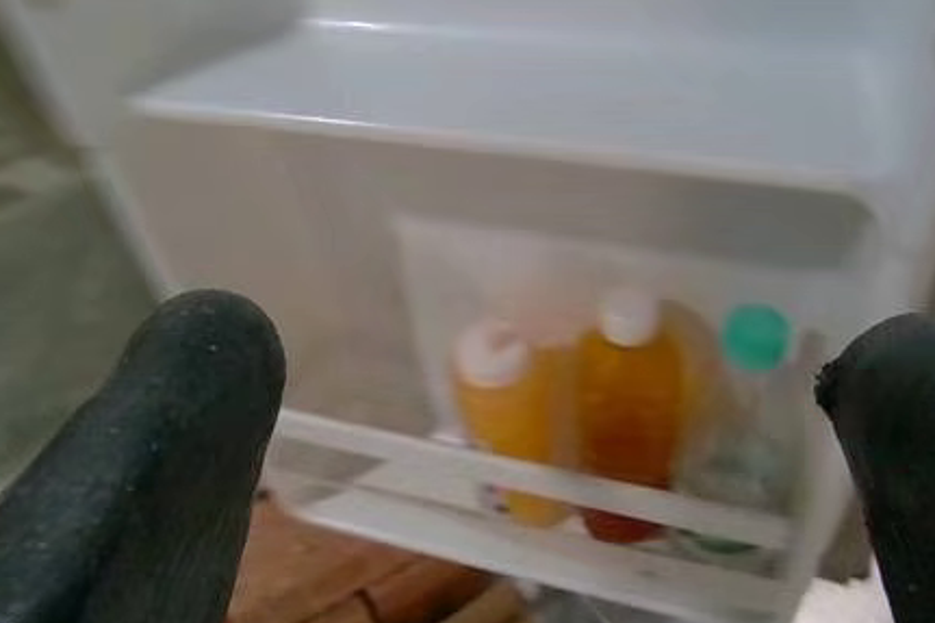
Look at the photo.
To grasp the green cap, the gripper must open about 0.03 m.
